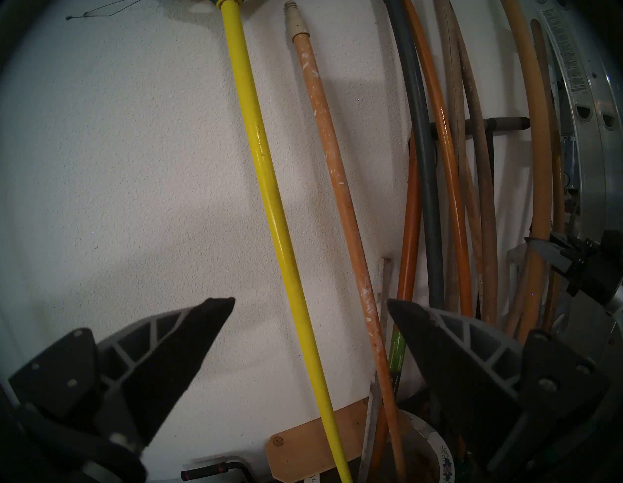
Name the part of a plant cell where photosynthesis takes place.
The chloroplast
Compared with point 284,191, is the speckled wooden stick @ 338,174 closer to the camera?
yes
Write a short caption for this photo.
Long poles leaning against a white wall
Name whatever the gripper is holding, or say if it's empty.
Nothing, it's empty
Find the real distance, not the image one, between point 284,191 and the speckled wooden stick @ 338,174. In cm, please. Digits only.
11.2
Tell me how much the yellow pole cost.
The photo can't show what the yellow pole cost.
Guess how far point 391,103 is from the lens. In cm, please. Digits only.
43.4
